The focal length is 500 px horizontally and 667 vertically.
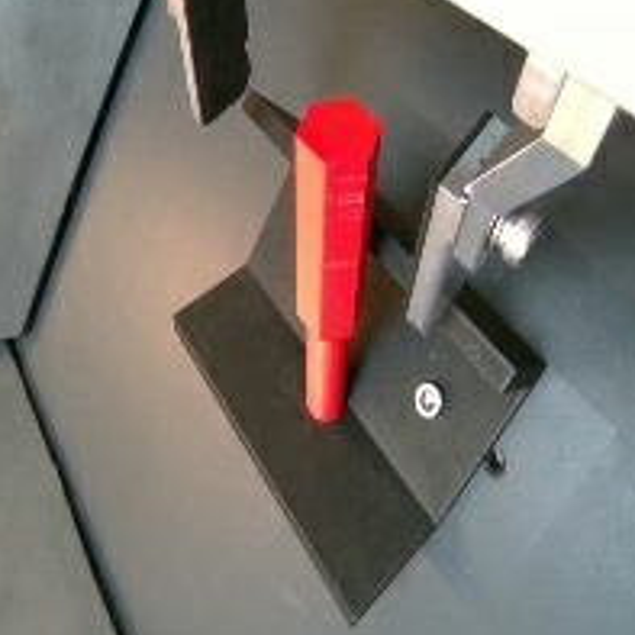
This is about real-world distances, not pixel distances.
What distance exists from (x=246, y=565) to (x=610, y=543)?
15.2cm

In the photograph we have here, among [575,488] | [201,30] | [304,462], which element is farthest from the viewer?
[304,462]

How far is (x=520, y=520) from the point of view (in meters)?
0.178

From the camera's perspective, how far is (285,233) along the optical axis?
22.6cm

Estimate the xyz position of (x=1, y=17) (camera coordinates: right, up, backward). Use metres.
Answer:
(-0.191, 0.136, -0.286)

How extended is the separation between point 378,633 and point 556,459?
8.7 cm

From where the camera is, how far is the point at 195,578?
26.0 centimetres

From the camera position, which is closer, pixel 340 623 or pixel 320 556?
pixel 320 556

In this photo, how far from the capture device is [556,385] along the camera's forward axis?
17.3 centimetres

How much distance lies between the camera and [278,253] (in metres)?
0.227

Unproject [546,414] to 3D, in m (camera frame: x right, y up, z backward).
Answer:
(0.077, -0.024, -0.174)

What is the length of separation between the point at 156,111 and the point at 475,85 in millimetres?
185

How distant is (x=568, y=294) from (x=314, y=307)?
0.086 meters

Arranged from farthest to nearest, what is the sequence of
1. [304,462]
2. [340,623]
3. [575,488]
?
1. [340,623]
2. [304,462]
3. [575,488]

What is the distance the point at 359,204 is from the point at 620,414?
0.100 m

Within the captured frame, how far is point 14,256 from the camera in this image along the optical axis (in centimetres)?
33.4

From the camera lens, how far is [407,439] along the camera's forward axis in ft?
0.631

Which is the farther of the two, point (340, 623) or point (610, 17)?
point (340, 623)

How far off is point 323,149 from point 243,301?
113mm

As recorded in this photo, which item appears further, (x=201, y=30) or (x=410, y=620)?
(x=410, y=620)

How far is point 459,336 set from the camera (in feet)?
0.464

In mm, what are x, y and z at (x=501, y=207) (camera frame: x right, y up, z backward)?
(34, 16, -96)

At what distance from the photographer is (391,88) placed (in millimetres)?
208
